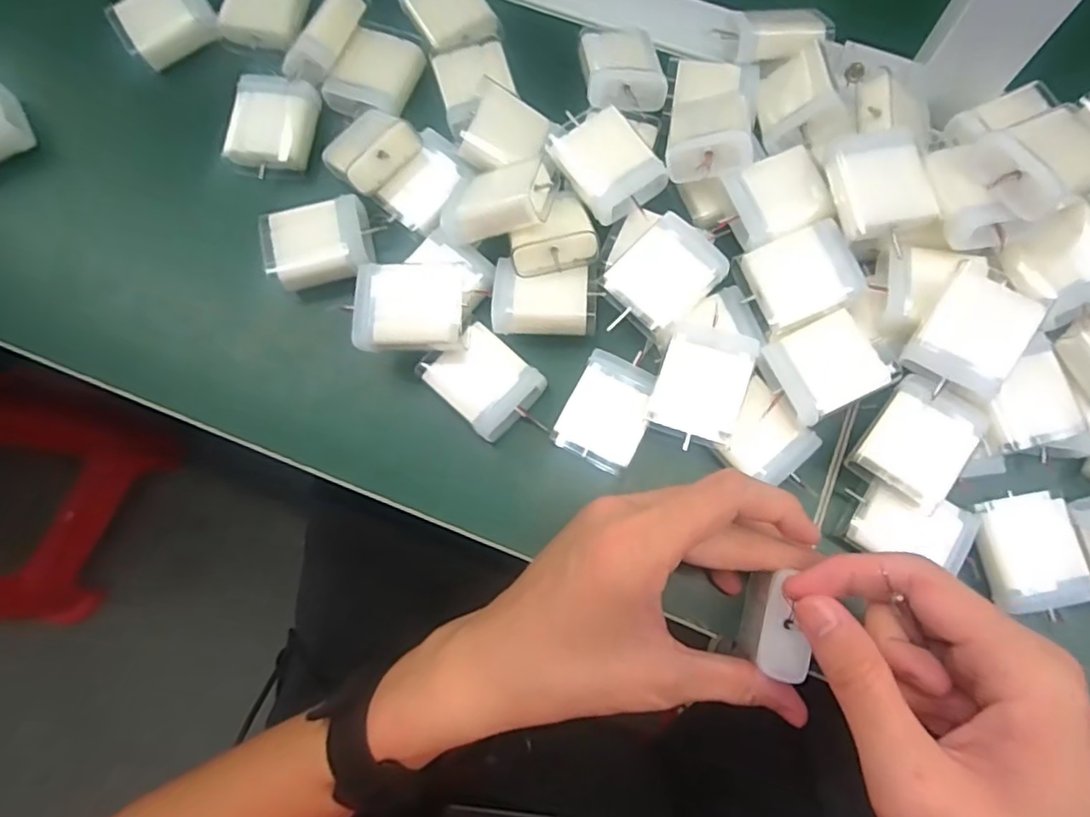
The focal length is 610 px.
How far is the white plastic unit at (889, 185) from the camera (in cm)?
28.2
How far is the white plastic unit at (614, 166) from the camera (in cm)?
31.0
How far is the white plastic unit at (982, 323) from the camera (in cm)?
26.7
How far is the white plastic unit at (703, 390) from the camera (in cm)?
28.7
